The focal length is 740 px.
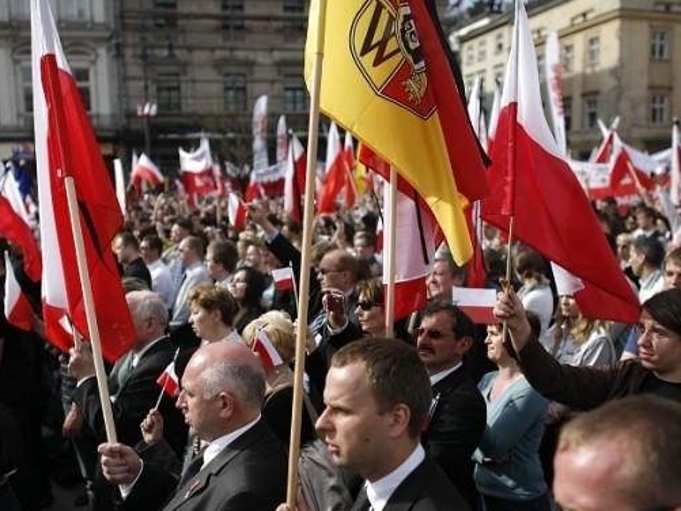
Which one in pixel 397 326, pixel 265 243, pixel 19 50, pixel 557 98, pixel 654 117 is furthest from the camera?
pixel 654 117

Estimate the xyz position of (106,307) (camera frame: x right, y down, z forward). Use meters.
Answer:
(-1.23, 0.28, 3.87)

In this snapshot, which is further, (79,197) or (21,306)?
(21,306)

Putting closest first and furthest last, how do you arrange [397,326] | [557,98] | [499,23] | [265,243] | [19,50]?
[397,326]
[265,243]
[557,98]
[19,50]
[499,23]

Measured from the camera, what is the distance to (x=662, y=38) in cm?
5279

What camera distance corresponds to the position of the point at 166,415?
4.40 m

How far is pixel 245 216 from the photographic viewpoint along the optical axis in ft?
40.8

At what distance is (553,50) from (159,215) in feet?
31.3

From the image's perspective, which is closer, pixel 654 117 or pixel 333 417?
pixel 333 417

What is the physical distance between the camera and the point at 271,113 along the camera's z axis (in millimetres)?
46740

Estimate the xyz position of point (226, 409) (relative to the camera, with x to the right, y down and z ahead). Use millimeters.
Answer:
(-447, 604, 2862)

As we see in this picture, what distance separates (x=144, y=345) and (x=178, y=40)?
4447 centimetres

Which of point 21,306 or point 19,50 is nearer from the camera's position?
point 21,306

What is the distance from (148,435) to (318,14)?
7.54ft

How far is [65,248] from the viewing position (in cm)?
366

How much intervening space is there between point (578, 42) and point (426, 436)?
189 feet

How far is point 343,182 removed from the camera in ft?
42.6

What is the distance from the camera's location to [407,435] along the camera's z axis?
2.40 metres

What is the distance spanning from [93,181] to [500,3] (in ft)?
265

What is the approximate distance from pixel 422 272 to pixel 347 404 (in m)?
1.90

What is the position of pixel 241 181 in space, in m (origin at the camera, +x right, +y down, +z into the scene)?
(-4.08, -3.02, 30.54)

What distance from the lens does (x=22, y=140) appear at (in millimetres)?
41215

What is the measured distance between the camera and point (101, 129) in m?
42.5
